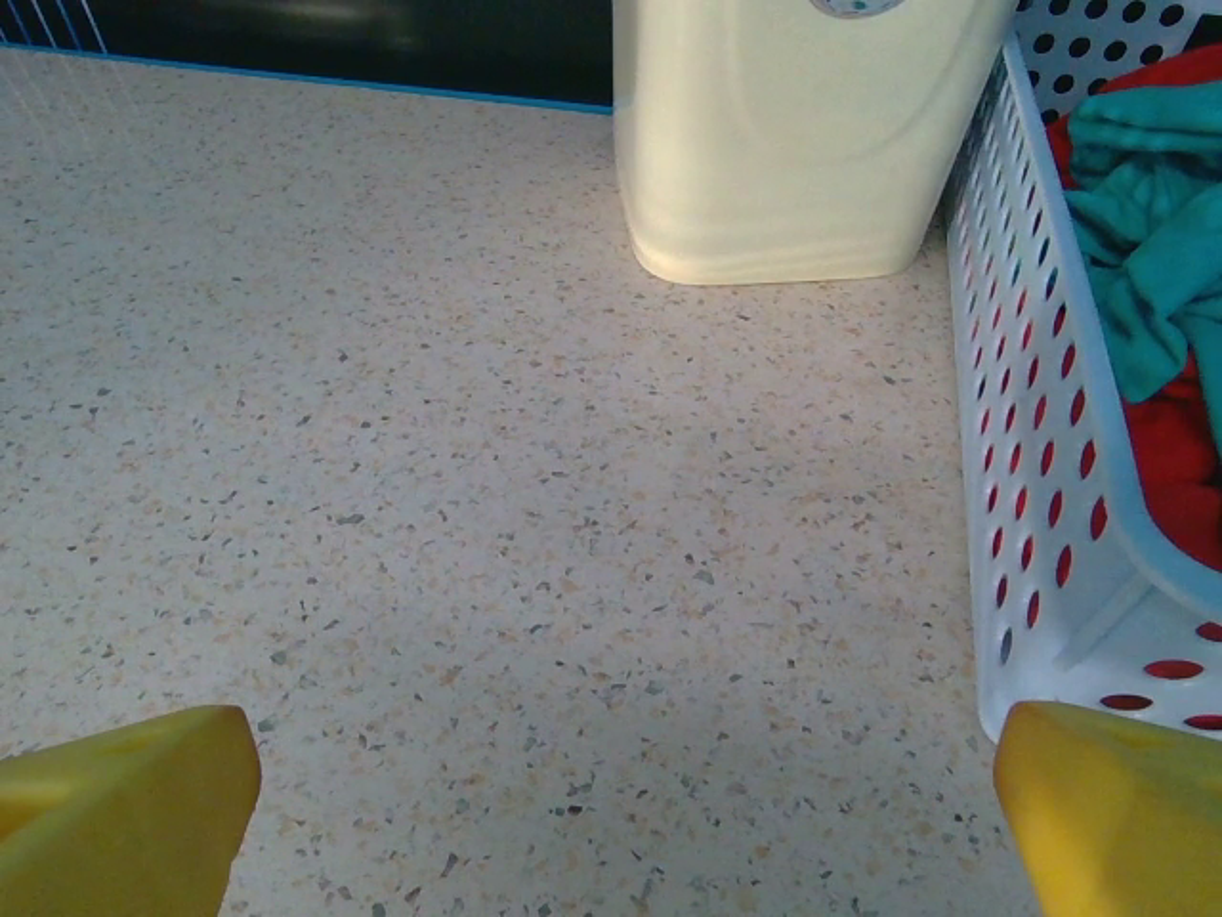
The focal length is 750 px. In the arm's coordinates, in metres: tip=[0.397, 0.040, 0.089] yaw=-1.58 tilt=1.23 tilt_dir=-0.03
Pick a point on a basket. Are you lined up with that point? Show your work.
Basket: at (1093, 612)
Going straight down, the gripper lands at: (611, 907)
Error right in the image ≈ 0.082 m
Error up in the image ≈ 0.031 m
Image right, in the arm's axes = (cos(yaw), sin(yaw)) = (cos(-1.58), sin(-1.58)) = (-0.009, -1.000)
Image up, in the arm's axes = (-sin(yaw), cos(yaw)) = (1.000, -0.009)
Move = error right · image right + error up · image up = 0.082 · (-0.009, -1.000) + 0.031 · (1.000, -0.009) = (0.030, -0.082) m
Target = tip + move = (0.397, 0.040) + (0.030, -0.082) = (0.427, -0.042) m
Distance to move = √(0.030² + (-0.082)²) = 0.087 m
Lined up (within 0.02 m)? 0.087 ≥ 0.02, so no
